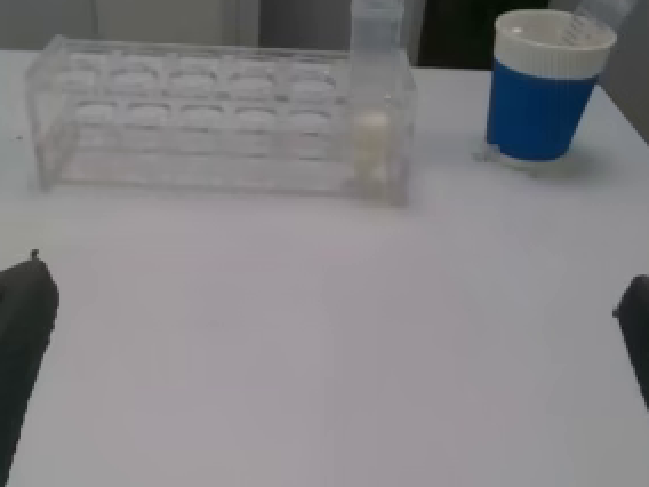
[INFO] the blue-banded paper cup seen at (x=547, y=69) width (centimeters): 6
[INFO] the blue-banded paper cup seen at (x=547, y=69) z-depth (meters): 0.47
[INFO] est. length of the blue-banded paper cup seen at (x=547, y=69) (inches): 4
